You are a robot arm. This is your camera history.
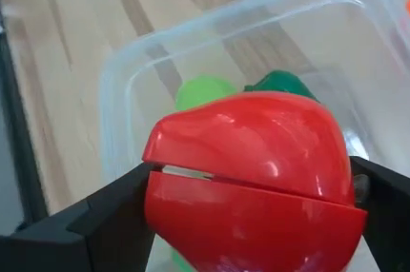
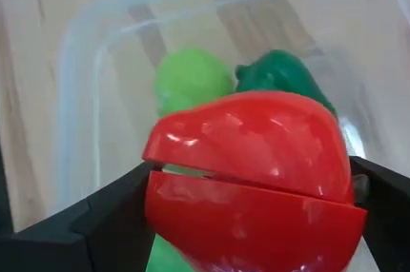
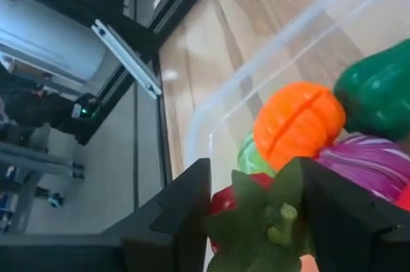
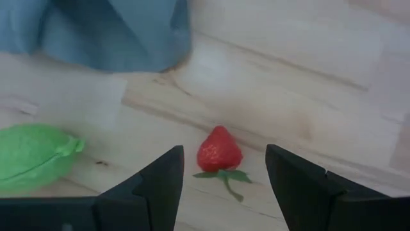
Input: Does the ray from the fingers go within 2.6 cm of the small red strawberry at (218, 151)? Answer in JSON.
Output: {"result": true}
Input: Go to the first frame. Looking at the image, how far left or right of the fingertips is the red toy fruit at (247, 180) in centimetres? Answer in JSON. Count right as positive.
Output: {"right_cm": -0.5}
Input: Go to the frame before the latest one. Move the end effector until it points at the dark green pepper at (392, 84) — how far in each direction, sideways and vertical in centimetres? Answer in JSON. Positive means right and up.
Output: {"right_cm": 6.9, "up_cm": 1.9}
